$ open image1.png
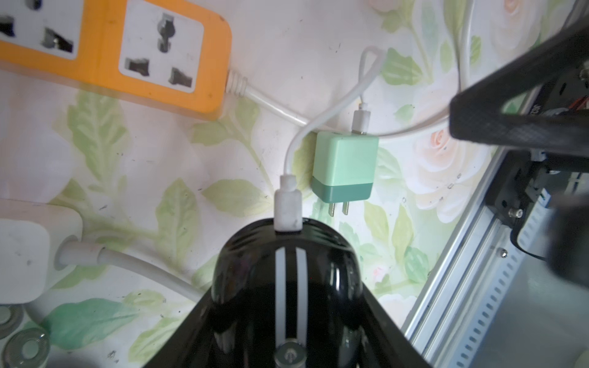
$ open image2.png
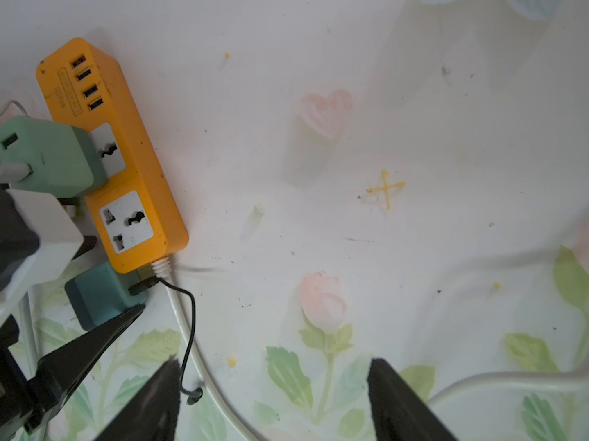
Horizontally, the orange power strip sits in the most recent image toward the left.
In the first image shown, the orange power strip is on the left.
